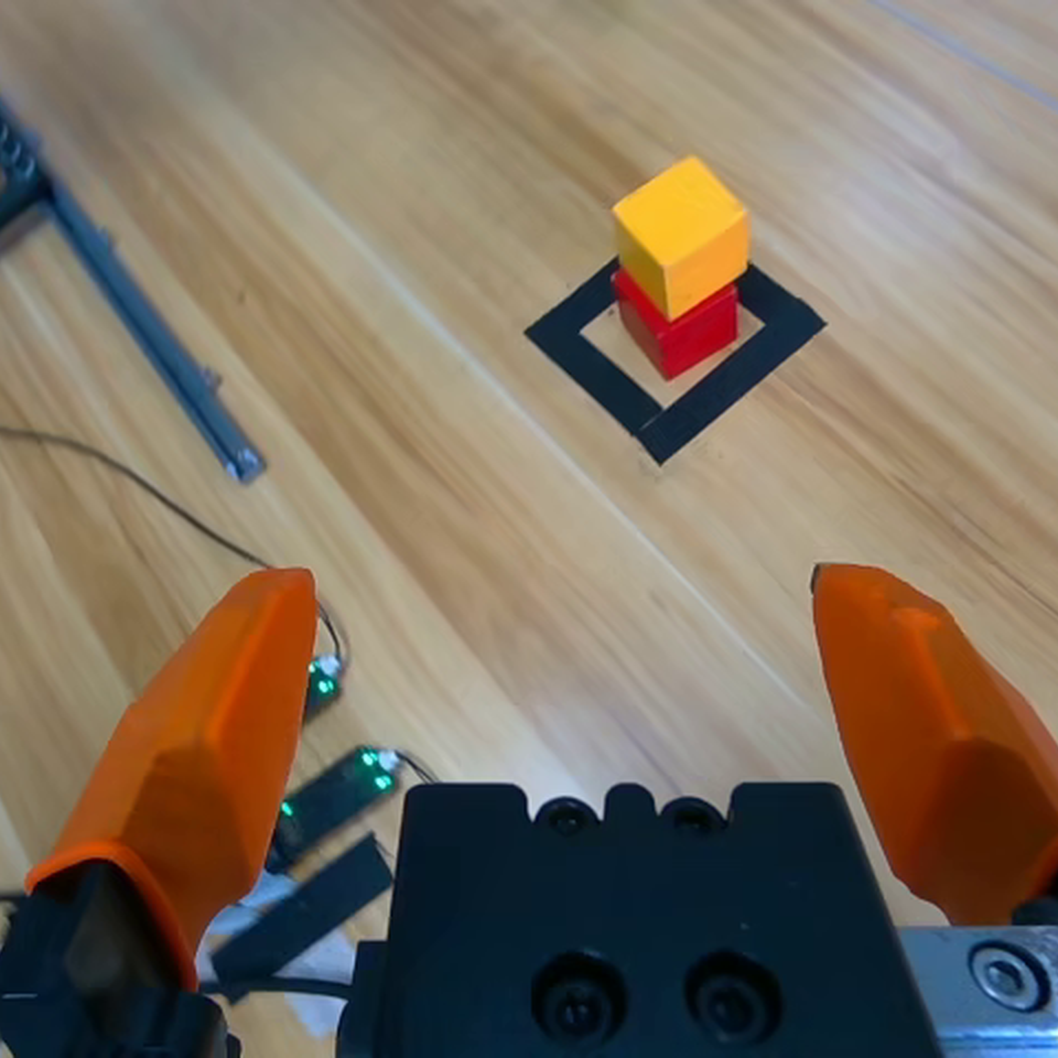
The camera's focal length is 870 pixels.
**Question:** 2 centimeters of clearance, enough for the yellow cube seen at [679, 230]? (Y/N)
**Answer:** N.

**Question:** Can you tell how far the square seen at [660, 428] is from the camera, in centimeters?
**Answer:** 39.9 centimeters.

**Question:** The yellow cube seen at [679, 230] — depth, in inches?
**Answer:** 13.2 inches.

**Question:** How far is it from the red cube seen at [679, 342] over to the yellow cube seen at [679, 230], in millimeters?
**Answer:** 56 millimeters.

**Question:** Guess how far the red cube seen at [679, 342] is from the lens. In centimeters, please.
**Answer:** 38.0 centimeters.

